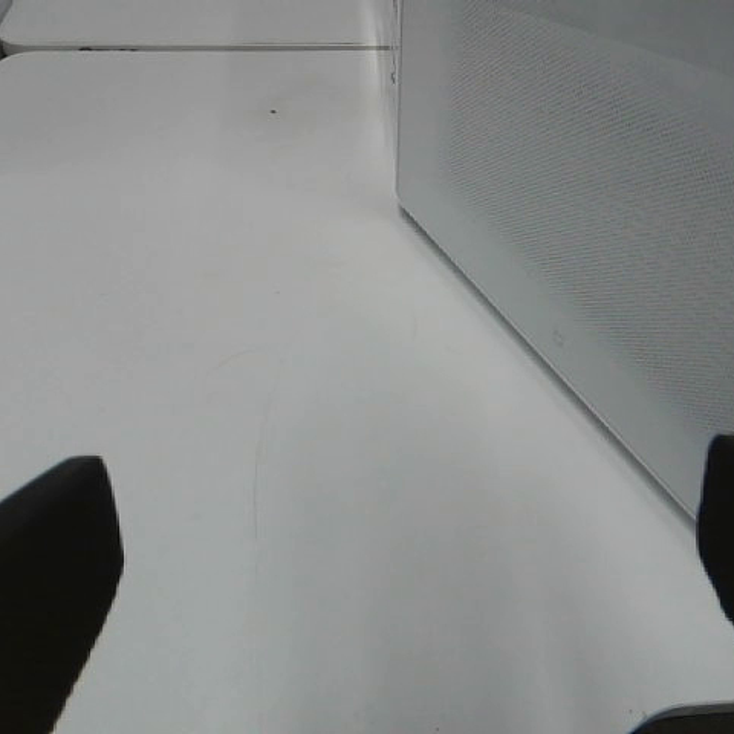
In the pointing direction, the distance still to close between the jaws and the microwave at x=658, y=260 is 224 millimetres.
Measured left/right from the fingertips, the microwave at x=658, y=260 sits 113 millimetres to the right.
